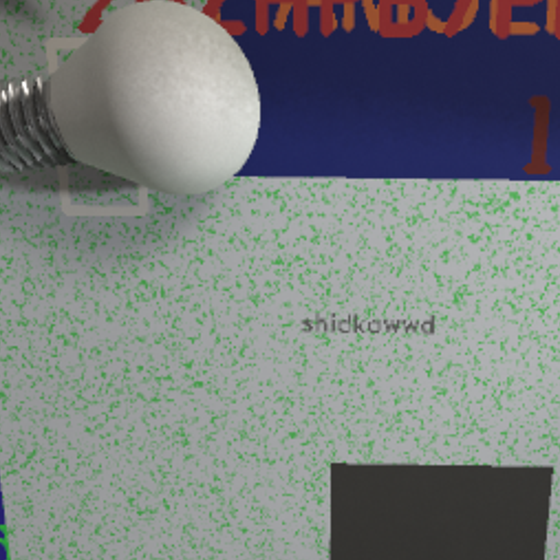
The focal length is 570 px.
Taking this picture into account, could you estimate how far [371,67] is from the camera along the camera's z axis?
214mm

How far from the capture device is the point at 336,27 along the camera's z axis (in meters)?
0.22

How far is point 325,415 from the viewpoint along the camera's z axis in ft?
0.71

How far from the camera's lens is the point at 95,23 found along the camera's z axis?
227mm

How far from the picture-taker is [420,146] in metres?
0.21

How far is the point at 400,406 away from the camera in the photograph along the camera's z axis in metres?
0.21
